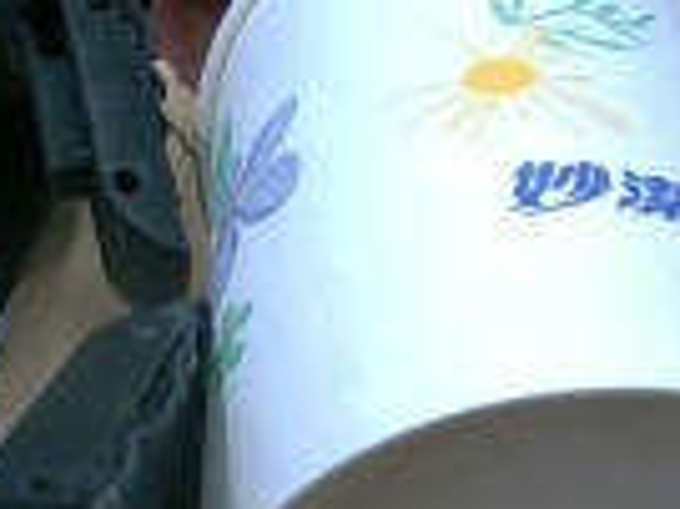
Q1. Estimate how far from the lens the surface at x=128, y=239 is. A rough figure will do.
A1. Maybe 14 cm.

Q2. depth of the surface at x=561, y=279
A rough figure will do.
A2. Around 7 cm.

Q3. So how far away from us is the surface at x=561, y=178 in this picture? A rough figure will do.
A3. It's about 8 cm away.

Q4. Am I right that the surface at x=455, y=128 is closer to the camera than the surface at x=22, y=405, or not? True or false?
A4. True

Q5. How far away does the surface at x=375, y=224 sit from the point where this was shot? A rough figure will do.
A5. Estimated at 8 cm.

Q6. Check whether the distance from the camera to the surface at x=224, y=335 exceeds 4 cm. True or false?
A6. True

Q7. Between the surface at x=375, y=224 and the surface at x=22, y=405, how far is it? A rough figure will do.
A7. It's about 31 cm.

